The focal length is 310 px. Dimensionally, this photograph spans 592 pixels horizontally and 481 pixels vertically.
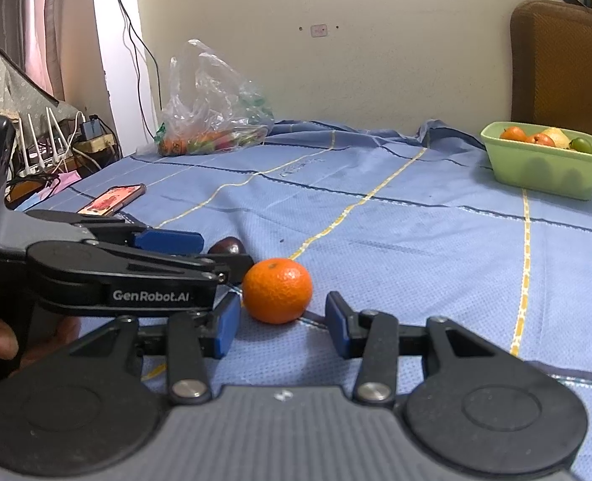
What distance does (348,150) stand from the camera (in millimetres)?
448

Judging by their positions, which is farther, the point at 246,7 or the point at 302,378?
the point at 246,7

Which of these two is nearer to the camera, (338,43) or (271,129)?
(338,43)

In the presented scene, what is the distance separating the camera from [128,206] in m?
0.362

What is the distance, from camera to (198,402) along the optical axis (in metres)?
0.054

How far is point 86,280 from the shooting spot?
9.8cm

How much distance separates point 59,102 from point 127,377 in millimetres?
1001

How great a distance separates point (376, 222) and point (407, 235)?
3.2 cm

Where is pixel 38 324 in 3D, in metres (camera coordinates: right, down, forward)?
(-0.123, 0.043, 0.110)

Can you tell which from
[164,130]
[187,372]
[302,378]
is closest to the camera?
[187,372]

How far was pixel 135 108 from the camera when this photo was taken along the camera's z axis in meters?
0.781

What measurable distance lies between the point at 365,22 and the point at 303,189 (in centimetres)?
35.9

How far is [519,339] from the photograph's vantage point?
0.417 feet

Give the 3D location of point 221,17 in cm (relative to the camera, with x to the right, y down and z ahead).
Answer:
(-16.4, -50.6, 56.9)

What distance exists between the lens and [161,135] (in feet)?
1.956

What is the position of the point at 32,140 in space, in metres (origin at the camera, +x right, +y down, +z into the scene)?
(-0.730, -0.268, 0.607)

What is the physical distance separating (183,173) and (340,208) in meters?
0.286

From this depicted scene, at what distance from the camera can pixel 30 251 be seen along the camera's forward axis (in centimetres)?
9.4

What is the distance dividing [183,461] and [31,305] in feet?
0.398

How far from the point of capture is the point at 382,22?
0.427 metres

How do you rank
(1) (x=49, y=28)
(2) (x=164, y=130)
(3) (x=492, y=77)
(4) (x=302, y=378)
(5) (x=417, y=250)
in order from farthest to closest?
(1) (x=49, y=28) > (2) (x=164, y=130) > (3) (x=492, y=77) > (5) (x=417, y=250) > (4) (x=302, y=378)

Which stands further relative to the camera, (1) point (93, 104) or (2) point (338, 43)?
(1) point (93, 104)

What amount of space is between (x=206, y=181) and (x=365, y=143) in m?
0.250
